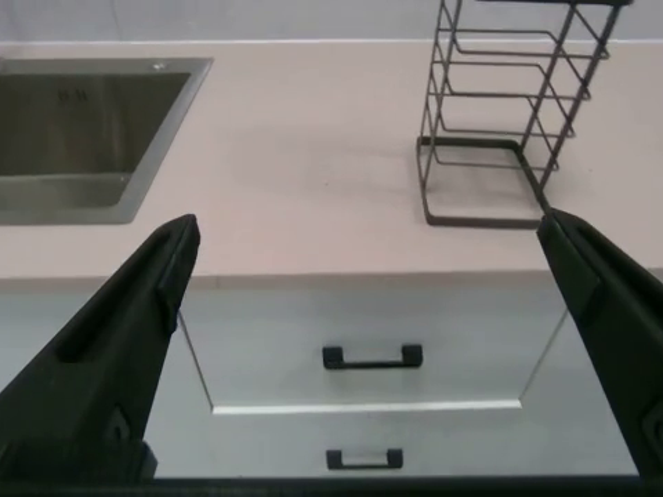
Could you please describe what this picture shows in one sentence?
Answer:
A gripper with two dark fingers faces a pale countertop that has a metal sink on the left and a dark wire rack on the right, above white drawers with black handles.
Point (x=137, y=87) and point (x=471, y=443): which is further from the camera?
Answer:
point (x=137, y=87)
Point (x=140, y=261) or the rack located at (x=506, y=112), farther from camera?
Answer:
rack located at (x=506, y=112)
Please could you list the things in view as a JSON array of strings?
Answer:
["sink", "countertop", "wire rack", "drawers", "drawer handles", "gripper fingers", "wall"]
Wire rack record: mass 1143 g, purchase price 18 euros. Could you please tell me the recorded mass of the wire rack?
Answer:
1143 g
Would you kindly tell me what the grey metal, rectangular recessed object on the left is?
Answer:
A sink
